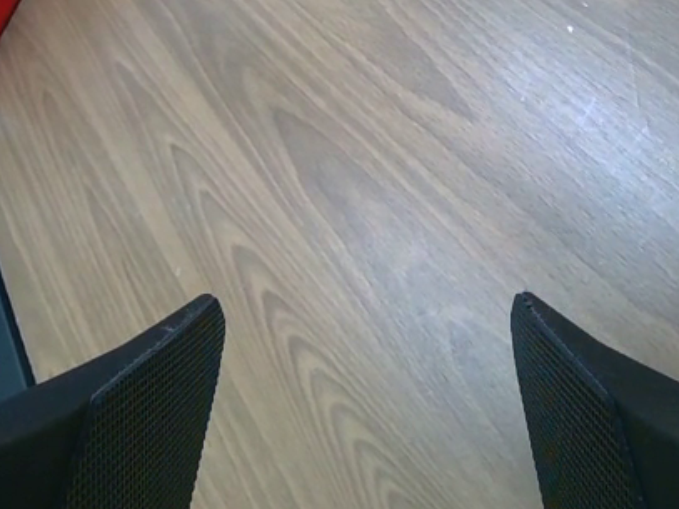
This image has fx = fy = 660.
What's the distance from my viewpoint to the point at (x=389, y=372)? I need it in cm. 28.6 centimeters
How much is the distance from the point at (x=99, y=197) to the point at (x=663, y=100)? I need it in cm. 35.1 centimeters
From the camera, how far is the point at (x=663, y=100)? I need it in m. 0.231 meters
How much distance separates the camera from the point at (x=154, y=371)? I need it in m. 0.110 meters
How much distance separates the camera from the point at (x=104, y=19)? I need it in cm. 47.8 centimeters
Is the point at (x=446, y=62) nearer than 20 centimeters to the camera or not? no
